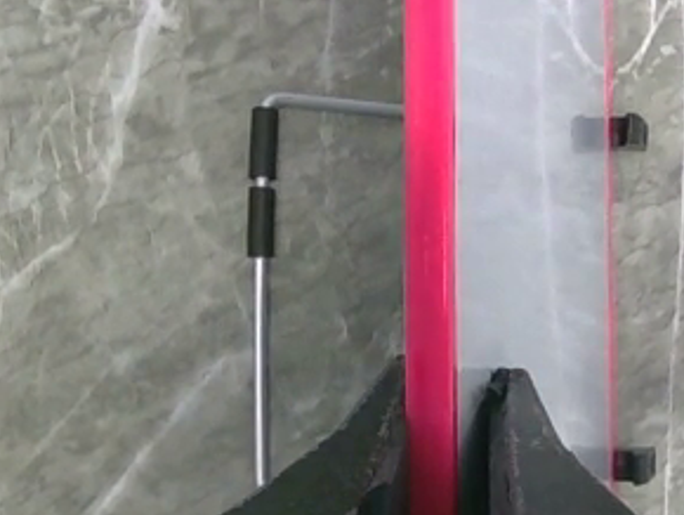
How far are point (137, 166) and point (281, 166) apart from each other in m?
0.053

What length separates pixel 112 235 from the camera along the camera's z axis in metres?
0.345

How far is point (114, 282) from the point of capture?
0.345 metres

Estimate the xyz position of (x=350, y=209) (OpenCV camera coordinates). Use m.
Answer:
(0.004, -0.019, 0.375)

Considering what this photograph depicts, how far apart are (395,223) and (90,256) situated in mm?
116

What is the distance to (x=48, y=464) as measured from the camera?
1.095 ft

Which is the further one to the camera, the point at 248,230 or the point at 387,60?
the point at 387,60

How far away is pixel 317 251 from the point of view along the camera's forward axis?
1.212 feet

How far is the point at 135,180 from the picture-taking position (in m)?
0.349

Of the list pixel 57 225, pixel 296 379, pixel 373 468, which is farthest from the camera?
pixel 296 379

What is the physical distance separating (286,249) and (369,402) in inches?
9.57

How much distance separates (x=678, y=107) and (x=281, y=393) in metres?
0.237

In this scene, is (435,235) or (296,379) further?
(296,379)

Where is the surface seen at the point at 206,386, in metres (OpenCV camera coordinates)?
(-0.049, 0.048, 0.353)

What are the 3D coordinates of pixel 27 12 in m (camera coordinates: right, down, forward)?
(-0.107, -0.084, 0.341)

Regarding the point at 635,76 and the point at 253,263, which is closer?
the point at 253,263

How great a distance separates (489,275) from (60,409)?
0.772ft

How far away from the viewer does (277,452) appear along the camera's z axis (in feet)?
1.179

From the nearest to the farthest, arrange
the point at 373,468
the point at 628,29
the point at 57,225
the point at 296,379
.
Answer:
the point at 373,468 → the point at 57,225 → the point at 296,379 → the point at 628,29

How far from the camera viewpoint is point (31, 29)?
341 mm

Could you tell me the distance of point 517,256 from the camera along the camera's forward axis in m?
0.162

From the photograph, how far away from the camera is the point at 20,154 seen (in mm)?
337

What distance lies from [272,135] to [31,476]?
148 millimetres
